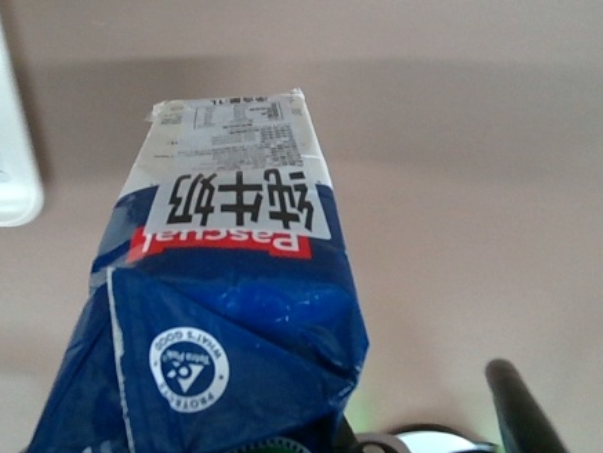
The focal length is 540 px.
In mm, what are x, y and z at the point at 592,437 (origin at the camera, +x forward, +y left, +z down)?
(666, -345, 250)

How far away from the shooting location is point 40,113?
1.256 feet

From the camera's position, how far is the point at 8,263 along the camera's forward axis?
46.3 cm

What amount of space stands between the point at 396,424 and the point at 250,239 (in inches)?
22.55

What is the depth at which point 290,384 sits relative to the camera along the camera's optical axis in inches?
4.07

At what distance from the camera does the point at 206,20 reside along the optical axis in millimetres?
353

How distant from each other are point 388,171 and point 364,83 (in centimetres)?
7.8

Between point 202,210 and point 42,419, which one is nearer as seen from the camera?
point 42,419

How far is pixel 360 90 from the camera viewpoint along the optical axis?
39.1 cm

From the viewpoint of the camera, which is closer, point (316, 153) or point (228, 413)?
point (228, 413)

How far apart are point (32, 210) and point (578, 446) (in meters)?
0.67

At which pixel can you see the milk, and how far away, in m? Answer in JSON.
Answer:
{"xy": [232, 275], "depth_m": 0.108}

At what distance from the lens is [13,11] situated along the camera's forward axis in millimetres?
339

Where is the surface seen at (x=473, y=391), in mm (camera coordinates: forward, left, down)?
(605, -188, 180)

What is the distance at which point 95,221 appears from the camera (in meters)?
0.44

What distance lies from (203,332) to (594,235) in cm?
47.0

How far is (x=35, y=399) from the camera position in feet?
1.89

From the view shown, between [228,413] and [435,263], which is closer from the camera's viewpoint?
[228,413]
